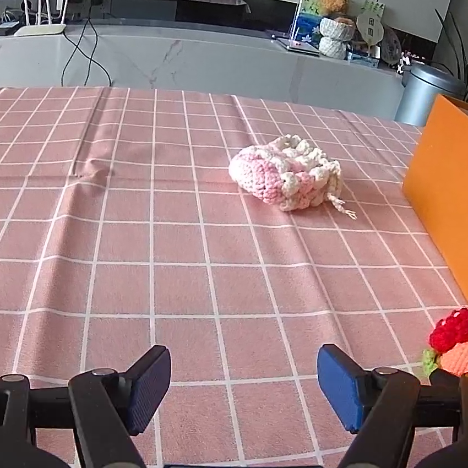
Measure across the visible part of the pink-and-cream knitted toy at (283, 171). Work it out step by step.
True size ~ 10.0 cm
Edge pixels: (229, 166), (341, 178)
Apparent size = sqrt((341 - 229)**2 + (178 - 166)**2) = 113 px
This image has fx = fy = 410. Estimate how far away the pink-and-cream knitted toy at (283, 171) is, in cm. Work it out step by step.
Depth = focal length * true size / apparent size = 410 * 10.0 / 113 = 36.3 cm
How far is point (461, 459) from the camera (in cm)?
5.8
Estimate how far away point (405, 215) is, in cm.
38.6
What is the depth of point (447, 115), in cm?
34.0
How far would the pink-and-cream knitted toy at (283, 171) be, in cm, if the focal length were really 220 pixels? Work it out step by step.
Depth = focal length * true size / apparent size = 220 * 10.0 / 113 = 19.5 cm
